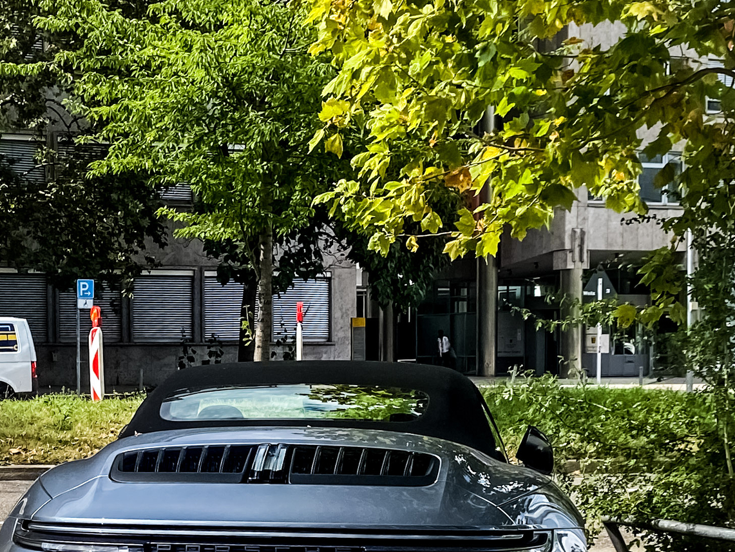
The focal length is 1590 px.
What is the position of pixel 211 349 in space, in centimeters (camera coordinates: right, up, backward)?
(-441, -209, -4479)

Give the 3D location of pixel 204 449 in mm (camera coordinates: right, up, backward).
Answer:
(-508, -539, -4913)

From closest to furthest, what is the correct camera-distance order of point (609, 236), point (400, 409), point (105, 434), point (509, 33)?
point (400, 409), point (509, 33), point (105, 434), point (609, 236)

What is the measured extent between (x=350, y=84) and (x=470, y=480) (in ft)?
12.4

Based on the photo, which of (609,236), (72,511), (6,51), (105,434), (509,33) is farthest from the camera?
(609,236)

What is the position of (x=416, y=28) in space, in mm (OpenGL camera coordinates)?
(228, 1167, -7647)

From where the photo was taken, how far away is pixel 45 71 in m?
34.4

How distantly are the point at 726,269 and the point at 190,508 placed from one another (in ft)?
12.1

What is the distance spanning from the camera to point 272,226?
959 inches

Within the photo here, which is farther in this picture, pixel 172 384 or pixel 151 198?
pixel 151 198

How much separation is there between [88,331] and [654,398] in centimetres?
3931

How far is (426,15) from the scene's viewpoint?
25.1ft

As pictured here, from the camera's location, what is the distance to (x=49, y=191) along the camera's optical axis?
1436 inches

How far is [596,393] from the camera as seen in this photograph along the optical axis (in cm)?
825

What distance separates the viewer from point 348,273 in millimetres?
49148

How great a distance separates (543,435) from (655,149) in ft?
6.44

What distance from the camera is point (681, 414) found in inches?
300

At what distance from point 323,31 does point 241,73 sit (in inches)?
599

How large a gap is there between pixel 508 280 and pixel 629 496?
5267cm

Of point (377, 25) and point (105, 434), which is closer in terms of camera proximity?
point (377, 25)

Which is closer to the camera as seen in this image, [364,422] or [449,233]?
[364,422]

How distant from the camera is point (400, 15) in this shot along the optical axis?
25.6 ft

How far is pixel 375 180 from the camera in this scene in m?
8.86
